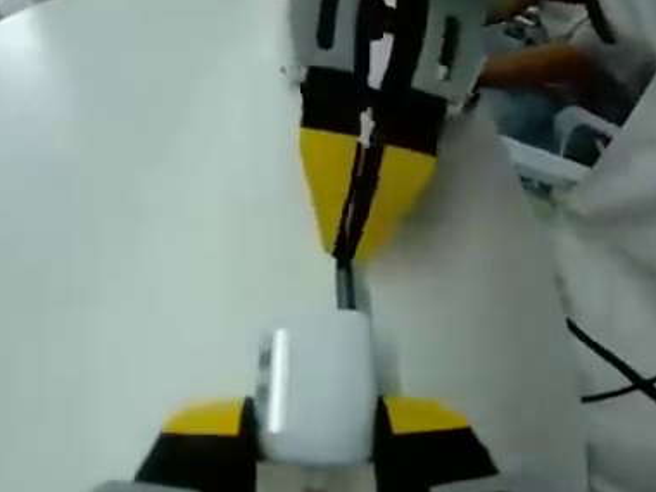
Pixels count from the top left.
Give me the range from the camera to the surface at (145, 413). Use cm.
12.1 centimeters.
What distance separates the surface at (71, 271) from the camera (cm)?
15.4 centimeters.
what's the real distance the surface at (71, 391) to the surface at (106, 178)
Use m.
0.128 meters.
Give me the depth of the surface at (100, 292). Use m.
0.149 meters.
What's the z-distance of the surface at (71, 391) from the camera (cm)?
12.2 centimeters.
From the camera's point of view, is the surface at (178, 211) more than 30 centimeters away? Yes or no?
No.
